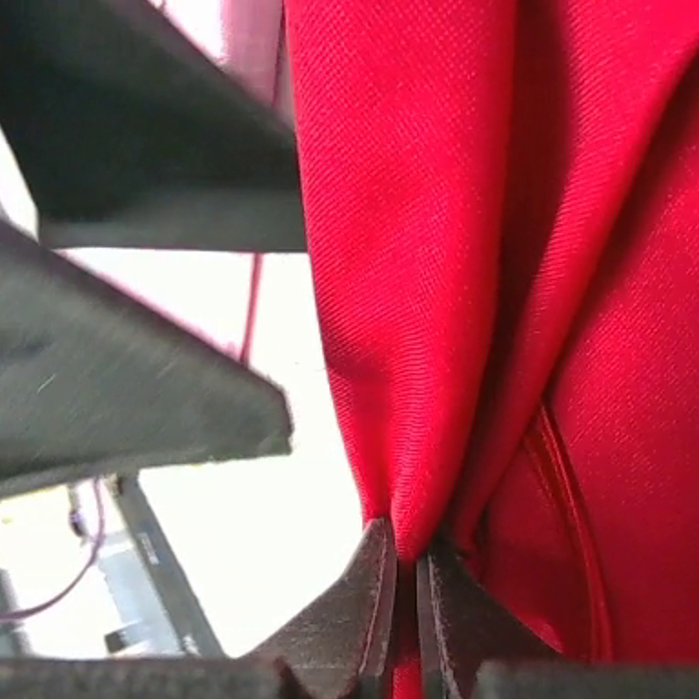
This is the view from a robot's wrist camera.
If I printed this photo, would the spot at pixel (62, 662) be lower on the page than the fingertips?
yes
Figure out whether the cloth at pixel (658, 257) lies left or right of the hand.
right
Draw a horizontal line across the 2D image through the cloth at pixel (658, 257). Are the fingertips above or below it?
below
